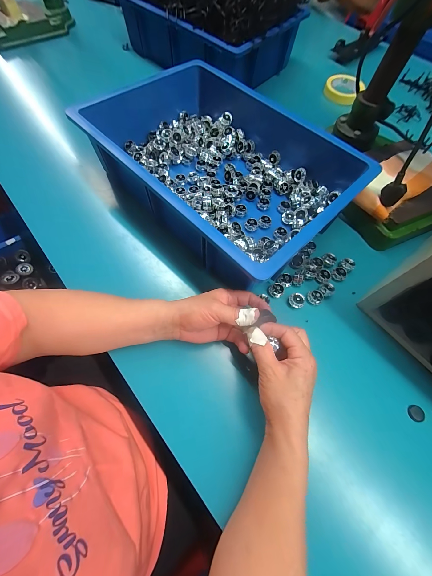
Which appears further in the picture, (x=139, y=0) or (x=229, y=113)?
(x=139, y=0)

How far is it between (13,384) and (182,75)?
62.1 centimetres

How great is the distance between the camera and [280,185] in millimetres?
471

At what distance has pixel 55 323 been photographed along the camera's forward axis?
0.889 feet

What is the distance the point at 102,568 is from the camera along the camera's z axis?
0.179 metres

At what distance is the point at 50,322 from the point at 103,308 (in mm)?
62

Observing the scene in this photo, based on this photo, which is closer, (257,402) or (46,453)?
(46,453)

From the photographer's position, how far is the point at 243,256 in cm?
27.9

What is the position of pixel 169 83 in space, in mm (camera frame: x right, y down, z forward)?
(-99, -430, 483)

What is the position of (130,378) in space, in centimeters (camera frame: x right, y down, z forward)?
(-11.9, 12.7, 30.8)

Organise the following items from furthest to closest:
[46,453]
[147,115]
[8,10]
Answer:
[8,10], [147,115], [46,453]

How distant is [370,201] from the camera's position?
419mm

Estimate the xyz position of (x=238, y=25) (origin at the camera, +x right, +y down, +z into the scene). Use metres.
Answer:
(0.054, -0.636, 0.562)

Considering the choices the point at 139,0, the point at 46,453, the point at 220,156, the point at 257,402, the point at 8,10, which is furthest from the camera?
the point at 8,10

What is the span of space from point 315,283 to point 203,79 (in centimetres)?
48.4

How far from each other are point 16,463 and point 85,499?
2.99 inches

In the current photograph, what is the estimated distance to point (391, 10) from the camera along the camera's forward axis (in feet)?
1.213

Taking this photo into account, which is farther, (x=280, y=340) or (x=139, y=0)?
(x=139, y=0)

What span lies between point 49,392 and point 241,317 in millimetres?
242

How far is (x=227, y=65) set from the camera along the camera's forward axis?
0.590 metres

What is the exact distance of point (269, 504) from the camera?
0.218 meters

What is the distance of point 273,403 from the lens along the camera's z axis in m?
0.236

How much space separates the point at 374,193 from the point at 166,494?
25.33 inches
